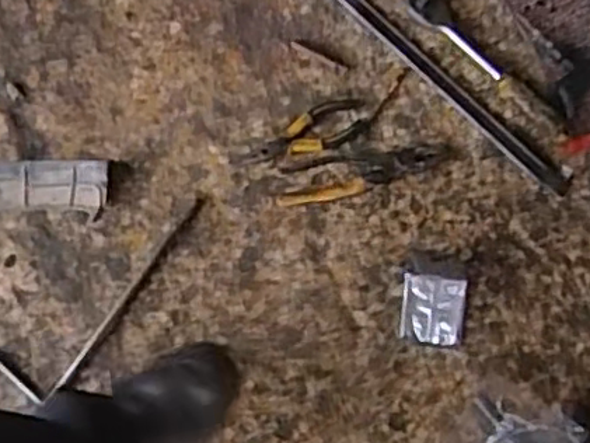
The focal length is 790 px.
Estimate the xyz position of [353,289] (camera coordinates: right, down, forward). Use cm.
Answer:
(6.8, 7.9, 90.8)

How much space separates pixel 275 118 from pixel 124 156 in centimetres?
18.7

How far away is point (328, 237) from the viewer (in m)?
0.92

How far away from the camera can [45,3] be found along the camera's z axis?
3.223 feet

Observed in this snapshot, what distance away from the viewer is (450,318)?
2.897ft

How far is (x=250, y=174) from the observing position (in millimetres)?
935

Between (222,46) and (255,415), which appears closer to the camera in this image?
(255,415)

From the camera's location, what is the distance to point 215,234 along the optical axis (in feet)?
3.03

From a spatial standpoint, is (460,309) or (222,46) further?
(222,46)

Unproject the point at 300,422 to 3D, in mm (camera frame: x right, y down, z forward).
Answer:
(6, 224, 877)

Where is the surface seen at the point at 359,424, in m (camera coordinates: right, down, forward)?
(0.072, 0.226, 0.878)

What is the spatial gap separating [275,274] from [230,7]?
1.116ft

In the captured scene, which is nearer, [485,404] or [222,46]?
[485,404]

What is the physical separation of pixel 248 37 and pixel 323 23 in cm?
9.3

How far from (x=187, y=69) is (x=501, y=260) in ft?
1.45

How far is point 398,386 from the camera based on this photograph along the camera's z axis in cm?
88.6

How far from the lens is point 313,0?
0.98 meters

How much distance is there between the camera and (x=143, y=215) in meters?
0.92

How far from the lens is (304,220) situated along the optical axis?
92.3cm

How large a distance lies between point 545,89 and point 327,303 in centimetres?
37.2

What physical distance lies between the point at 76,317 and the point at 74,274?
0.05 m
